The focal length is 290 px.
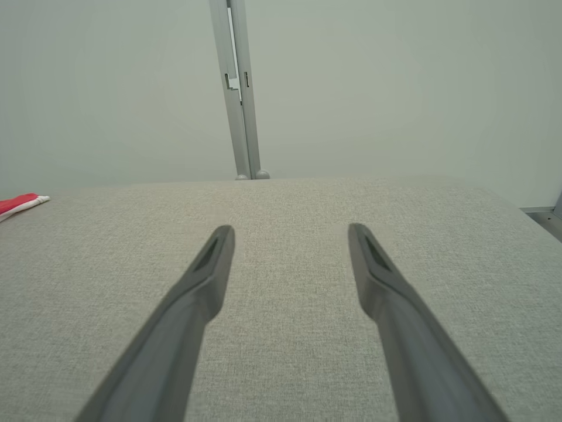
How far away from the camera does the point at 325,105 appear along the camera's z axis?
2.327 feet

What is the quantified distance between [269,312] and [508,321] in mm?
189

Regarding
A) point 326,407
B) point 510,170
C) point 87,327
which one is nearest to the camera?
point 326,407

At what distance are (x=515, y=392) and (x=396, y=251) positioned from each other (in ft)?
0.462

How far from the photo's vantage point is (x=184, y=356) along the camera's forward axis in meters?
0.064

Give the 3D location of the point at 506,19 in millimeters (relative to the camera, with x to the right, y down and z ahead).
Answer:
(493, -420, 604)

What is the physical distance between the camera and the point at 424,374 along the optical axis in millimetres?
57

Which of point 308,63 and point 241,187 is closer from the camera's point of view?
point 241,187

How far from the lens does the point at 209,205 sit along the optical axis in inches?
15.33

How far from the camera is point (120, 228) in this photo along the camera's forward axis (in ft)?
1.148

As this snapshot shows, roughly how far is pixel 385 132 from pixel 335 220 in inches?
19.51

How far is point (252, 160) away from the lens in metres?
0.789

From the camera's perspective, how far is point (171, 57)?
0.648 metres

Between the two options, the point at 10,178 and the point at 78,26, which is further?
the point at 10,178

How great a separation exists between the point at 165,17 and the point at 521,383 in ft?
2.595

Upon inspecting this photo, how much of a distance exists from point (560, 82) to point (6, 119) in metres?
1.404

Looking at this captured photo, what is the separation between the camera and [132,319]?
23.6 centimetres

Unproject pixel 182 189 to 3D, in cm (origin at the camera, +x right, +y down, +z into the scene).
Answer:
(-15.1, -3.3, 44.3)

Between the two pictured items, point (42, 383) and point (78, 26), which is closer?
point (42, 383)

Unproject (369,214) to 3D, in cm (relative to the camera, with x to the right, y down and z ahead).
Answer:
(10.9, 0.4, 35.5)

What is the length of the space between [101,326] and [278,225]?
0.641 ft

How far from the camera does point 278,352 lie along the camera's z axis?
0.209m

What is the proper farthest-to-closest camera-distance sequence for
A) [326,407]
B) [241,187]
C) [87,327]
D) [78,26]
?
[78,26]
[241,187]
[87,327]
[326,407]
